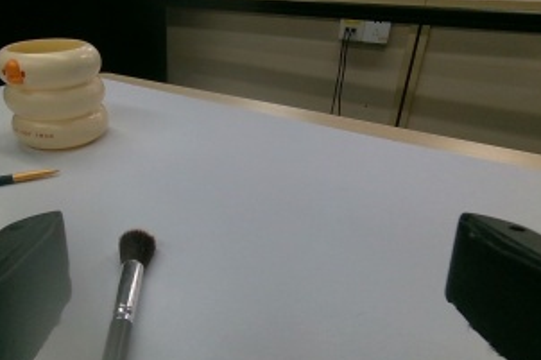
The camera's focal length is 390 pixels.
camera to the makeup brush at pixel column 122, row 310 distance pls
21.4 cm from the camera.

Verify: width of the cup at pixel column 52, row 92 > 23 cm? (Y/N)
N

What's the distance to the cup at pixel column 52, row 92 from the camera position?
About 37.9 cm from the camera.

